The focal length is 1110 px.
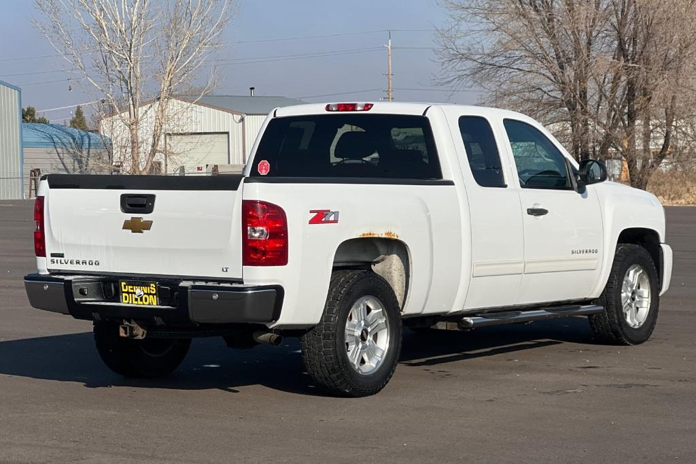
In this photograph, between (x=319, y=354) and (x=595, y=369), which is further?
(x=595, y=369)

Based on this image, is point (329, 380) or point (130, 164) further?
point (130, 164)

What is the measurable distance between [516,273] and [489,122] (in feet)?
4.12

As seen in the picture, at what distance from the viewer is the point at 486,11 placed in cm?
4062

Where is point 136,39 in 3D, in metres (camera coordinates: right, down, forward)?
(-8.72, -7.96, 45.78)

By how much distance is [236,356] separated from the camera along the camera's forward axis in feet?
31.7

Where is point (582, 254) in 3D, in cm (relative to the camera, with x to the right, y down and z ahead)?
(201, 19, 950)

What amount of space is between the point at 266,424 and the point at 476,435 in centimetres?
131

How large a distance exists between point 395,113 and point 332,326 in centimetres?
219

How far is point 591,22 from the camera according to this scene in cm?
3991

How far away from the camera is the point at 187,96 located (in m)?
49.4

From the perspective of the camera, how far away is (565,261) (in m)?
9.34

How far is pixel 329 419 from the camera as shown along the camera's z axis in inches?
275

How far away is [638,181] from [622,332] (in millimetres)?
34321

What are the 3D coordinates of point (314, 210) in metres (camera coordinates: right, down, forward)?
(-0.22, -0.14, 7.12)

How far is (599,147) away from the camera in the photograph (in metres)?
41.3

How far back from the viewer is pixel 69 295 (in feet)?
24.6

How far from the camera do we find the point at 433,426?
677 centimetres

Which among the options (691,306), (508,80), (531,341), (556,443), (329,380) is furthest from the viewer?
(508,80)

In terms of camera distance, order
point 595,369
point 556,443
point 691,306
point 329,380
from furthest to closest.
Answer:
point 691,306, point 595,369, point 329,380, point 556,443

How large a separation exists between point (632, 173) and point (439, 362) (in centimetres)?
3514

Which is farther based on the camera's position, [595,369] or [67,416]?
[595,369]

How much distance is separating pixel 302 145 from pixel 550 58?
107 ft
